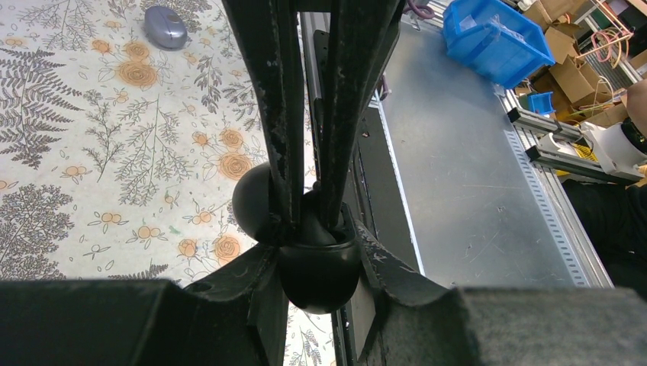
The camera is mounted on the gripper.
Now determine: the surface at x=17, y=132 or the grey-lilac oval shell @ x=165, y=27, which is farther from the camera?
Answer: grey-lilac oval shell @ x=165, y=27
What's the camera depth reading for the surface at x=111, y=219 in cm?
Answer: 31.8
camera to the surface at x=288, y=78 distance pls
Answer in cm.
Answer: 7.4
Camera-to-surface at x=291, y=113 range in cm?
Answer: 7.8
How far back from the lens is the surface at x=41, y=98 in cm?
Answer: 34.6
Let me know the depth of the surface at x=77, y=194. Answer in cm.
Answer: 31.6
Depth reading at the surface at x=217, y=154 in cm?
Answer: 40.3
